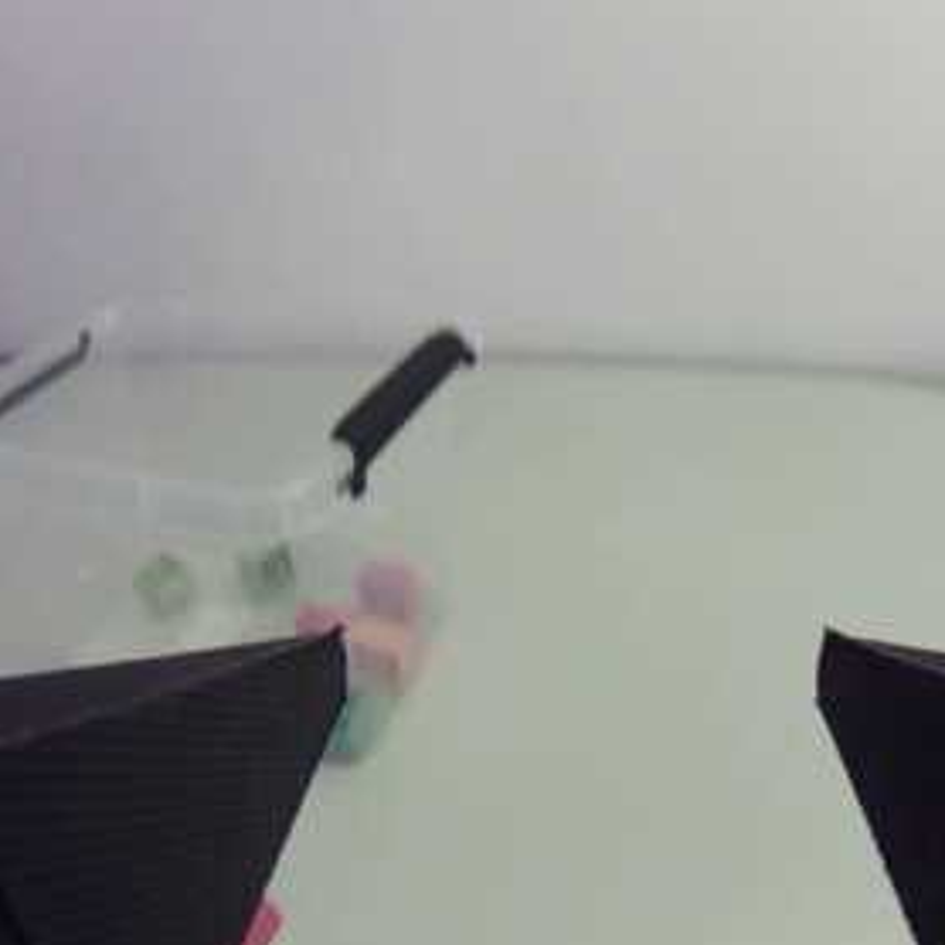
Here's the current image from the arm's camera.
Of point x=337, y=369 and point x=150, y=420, point x=150, y=420 is lower.
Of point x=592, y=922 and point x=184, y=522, point x=184, y=522 is higher.
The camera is 31.5 centimeters above the table.
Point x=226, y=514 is 17.4 centimeters above the table.
